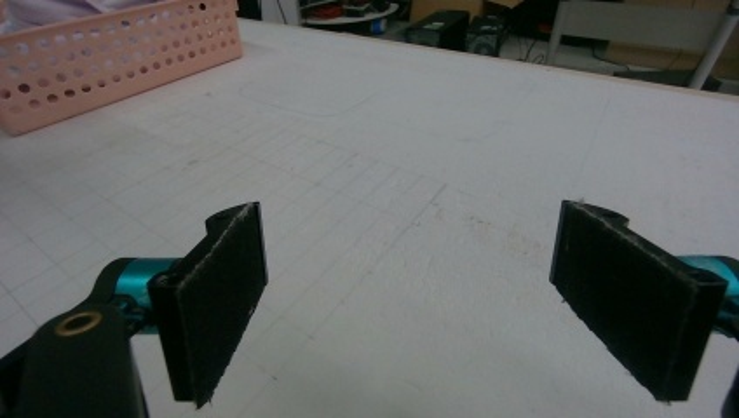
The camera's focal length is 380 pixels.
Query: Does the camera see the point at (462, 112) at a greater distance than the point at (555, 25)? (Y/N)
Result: N
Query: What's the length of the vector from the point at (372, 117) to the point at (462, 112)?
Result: 0.084 meters
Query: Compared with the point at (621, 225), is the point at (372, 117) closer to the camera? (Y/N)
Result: N
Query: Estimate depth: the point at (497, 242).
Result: 0.218 meters
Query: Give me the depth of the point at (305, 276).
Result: 0.205 meters
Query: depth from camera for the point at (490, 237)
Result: 0.222 meters
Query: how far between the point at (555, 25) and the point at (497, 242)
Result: 1.913 meters
